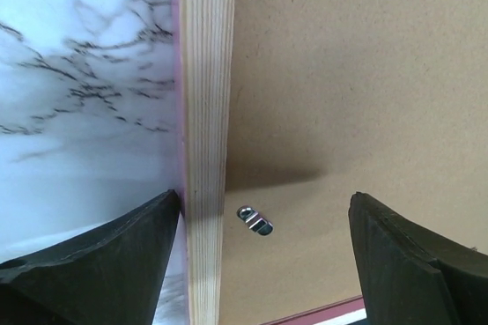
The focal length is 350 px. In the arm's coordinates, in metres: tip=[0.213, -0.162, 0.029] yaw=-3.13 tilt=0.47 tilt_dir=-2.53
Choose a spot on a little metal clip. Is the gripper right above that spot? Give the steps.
Little metal clip: at (255, 222)
Going straight down, the gripper lands at: (253, 180)
Gap right in the image: about 0.000 m
Gap up in the image: about -0.027 m
Image right, in the arm's axes = (cos(yaw), sin(yaw)) = (cos(-3.13), sin(-3.13)) = (-1.000, -0.012)
Image up, in the arm's axes = (-sin(yaw), cos(yaw)) = (0.012, -1.000)
Move = gap right * image right + gap up * image up = 0.000 * (-1.000, -0.012) + (-0.027) * (0.012, -1.000) = (0.000, 0.027) m
Goal = tip + move = (0.213, -0.162) + (0.000, 0.027) = (0.213, -0.135) m
Distance to move = sqrt(0.000^2 + 0.027^2) = 0.027 m
Lined up (within 0.02 m)? 0.027 >= 0.02, so no
